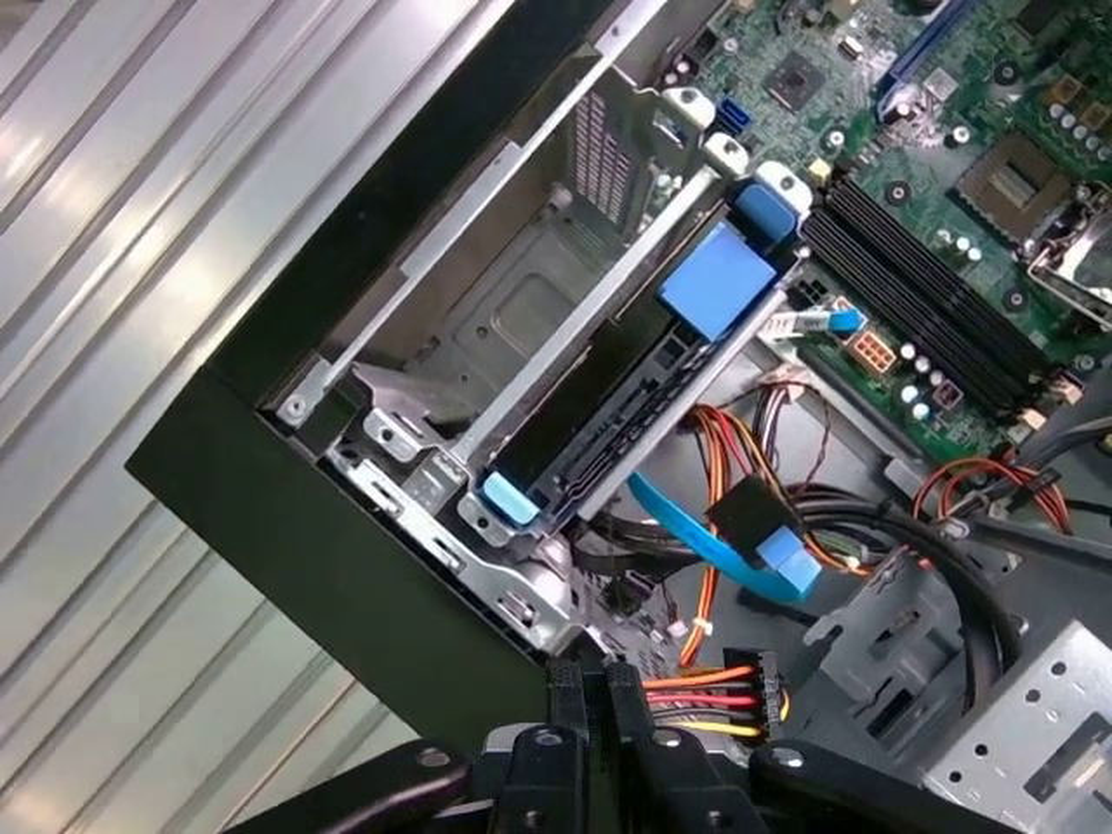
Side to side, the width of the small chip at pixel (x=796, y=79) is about 1 inch.
